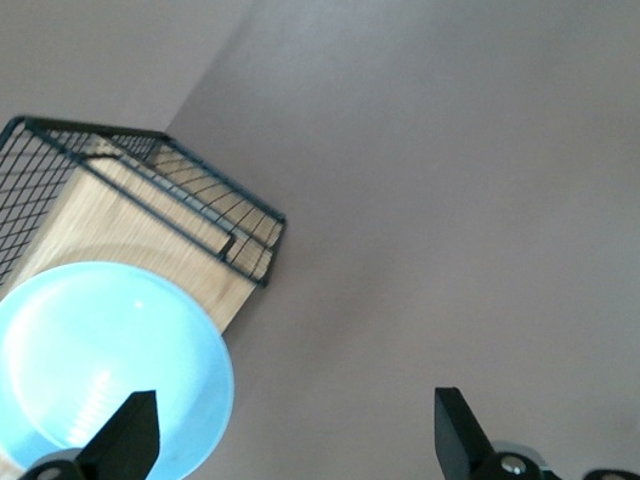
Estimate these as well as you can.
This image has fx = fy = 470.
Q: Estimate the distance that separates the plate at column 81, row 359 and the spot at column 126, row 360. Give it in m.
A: 0.033 m
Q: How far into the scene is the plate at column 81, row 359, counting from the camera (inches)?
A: 13.9 in
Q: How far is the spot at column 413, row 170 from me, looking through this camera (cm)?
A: 49.7 cm
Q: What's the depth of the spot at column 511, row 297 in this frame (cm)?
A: 53.0 cm
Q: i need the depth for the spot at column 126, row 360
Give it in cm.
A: 35.4 cm
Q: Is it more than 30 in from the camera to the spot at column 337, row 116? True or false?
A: false
